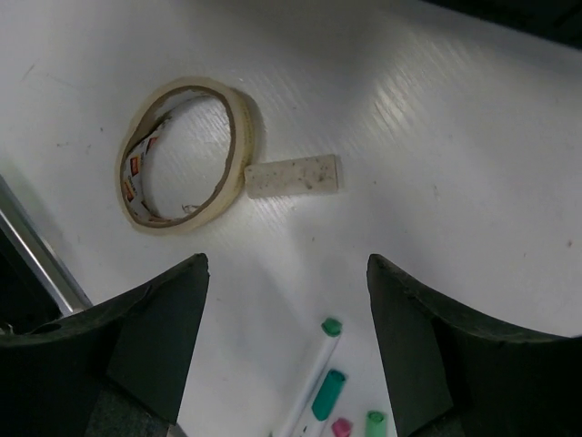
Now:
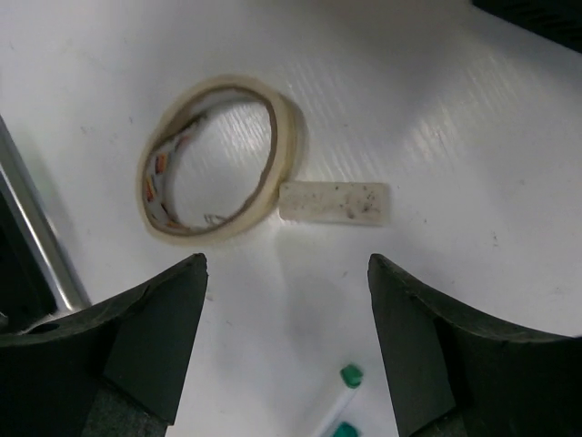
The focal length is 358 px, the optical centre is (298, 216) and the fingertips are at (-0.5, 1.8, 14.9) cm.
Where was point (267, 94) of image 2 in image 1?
[221, 90]
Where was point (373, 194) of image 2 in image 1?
[325, 164]
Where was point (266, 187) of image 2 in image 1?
[232, 172]
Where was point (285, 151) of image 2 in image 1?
[243, 138]
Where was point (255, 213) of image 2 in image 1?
[226, 197]
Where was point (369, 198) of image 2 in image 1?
[323, 169]
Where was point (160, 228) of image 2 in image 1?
[144, 224]
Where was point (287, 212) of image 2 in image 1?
[254, 192]
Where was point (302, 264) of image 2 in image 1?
[274, 236]
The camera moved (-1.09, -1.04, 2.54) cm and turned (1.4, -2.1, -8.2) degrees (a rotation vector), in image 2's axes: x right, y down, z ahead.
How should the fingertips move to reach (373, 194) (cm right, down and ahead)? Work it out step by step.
Same point in image 1: (325, 164)
Lens distortion: small
Corrected for the turn = (325, 164) rotated by (-1.4, 2.1, 8.2) degrees = (345, 178)
Disparity in x = 345 − 373 = -28 px
Pixels from centre = 345 − 298 = 47 px
Depth = (focal length × move right − pixels from centre × move ahead) / disparity = (358 × (-1.09) − 47 × 2.54) / (-28) = (-390.22 − 119.38) / (-28) = -509.6 / (-28) = 18.2 cm
Right of the camera = (x − centre x) × depth / focal length = (373 − 298) × 18.2 / 358 = 3.8 cm
Down from the camera = (y − centre y) × depth / focal length = (194 − 216) × 18.2 / 358 = -1.1 cm
Offset = (right, down, depth) − fingertips = (3.8, -1.1, 18.2) − (-0.5, 1.8, 14.9) = (4.3, -2.9, 3.3) cm
Between the fingers? no
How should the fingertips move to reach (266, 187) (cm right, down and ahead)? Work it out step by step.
Same point in image 1: (232, 172)
Lens distortion: small
Corrected for the turn = (232, 172) rotated by (-1.4, 2.1, 8.2) degrees = (252, 173)
Disparity in x = 252 − 266 = -14 px
Pixels from centre = 252 − 298 = -46 px
Depth = (focal length × move right − pixels from centre × move ahead) / disparity = (358 × (-1.09) − (-46) × 2.54) / (-14) = (-390.22 − (-116.84)) / (-14) = -273.38 / (-14) = 19.5 cm
Right of the camera = (x − centre x) × depth / focal length = (266 − 298) × 19.5 / 358 = -1.7 cm
Down from the camera = (y − centre y) × depth / focal length = (187 − 216) × 19.5 / 358 = -1.6 cm
Offset = (right, down, depth) − fingertips = (-1.7, -1.6, 19.5) − (-0.5, 1.8, 14.9) = (-1.2, -3.4, 4.6) cm
Between the fingers? no
